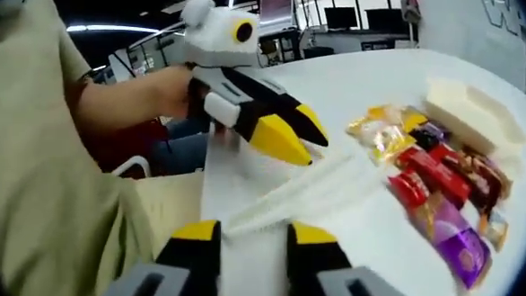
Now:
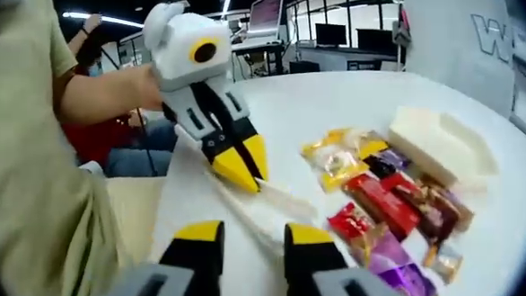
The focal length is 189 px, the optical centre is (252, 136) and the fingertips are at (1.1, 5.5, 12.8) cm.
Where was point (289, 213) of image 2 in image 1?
[346, 188]
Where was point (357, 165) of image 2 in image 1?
[404, 138]
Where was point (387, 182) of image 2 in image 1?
[434, 153]
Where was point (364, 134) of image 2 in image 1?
[404, 108]
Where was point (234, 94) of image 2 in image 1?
[265, 77]
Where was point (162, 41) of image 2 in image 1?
[200, 23]
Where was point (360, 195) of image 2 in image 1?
[413, 167]
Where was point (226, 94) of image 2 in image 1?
[258, 76]
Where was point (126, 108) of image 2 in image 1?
[150, 113]
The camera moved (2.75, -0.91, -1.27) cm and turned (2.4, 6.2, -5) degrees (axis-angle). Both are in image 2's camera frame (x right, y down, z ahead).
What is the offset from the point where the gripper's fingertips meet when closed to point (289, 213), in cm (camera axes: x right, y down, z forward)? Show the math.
In image 1: (346, 188)
Lens distortion: too large to triangulate
Depth ≈ 15.0 cm
Right of the camera ≈ 3.2 cm
Down from the camera ≈ 6.6 cm
From the fingertips = (right, down, depth) - fingertips = (3.2, 6.6, 15.0) - (1.1, 5.5, 12.8) = (2.1, 1.1, 2.2) cm
Would closing now pinch that exact spot? no
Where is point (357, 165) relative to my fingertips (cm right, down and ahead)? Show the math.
In image 1: (404, 138)
Lens distortion: too large to triangulate
Depth ≈ 17.3 cm
Right of the camera ≈ 11.0 cm
Down from the camera ≈ 2.9 cm
From the fingertips = (right, down, depth) - fingertips = (11.0, 2.9, 17.3) - (1.1, 5.5, 12.8) = (9.9, -2.6, 4.5) cm
Would closing now pinch that exact spot? no
